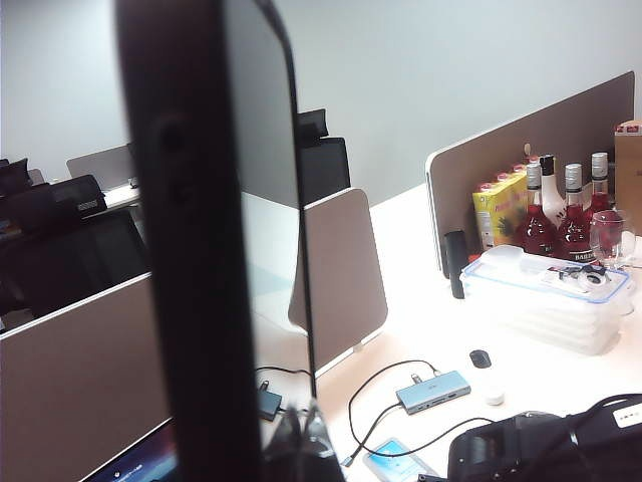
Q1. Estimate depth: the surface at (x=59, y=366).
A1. about 615 millimeters

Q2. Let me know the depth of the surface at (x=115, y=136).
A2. about 3594 millimeters

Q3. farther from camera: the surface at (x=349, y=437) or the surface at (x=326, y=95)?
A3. the surface at (x=326, y=95)

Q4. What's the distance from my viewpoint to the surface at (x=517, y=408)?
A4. about 748 millimeters

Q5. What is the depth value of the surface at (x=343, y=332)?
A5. about 943 millimeters

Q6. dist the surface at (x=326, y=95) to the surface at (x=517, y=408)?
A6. about 2927 millimeters

